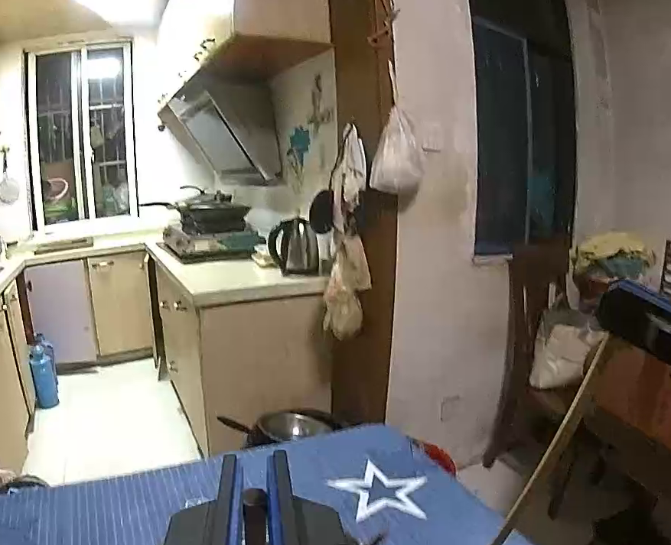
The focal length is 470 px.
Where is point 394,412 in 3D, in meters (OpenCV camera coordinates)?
(0.217, 0.485, 1.607)

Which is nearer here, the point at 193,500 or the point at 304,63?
the point at 193,500

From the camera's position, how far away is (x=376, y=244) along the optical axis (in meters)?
1.506

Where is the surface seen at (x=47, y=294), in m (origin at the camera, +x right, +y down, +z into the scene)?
(-1.713, 0.079, 2.456)

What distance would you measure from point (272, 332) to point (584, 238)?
1595 millimetres

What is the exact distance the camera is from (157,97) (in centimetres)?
287.0

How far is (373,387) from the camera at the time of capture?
1610mm

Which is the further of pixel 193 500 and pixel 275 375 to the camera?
pixel 275 375

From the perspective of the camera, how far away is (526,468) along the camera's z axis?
1.824 m

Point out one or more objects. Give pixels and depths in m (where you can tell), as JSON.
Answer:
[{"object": "pale chopstick", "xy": [537, 472]}, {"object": "blue star-print cloth", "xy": [70, 540], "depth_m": 0.478}]

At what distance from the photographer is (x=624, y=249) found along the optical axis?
1.798m

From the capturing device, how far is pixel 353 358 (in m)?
1.683

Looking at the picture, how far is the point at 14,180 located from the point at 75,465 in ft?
6.685

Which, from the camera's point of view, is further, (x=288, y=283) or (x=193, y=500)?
(x=288, y=283)

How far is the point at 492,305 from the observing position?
1.755 meters

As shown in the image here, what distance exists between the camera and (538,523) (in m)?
1.458

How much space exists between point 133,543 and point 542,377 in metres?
1.654

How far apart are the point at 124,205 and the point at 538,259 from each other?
2722 mm
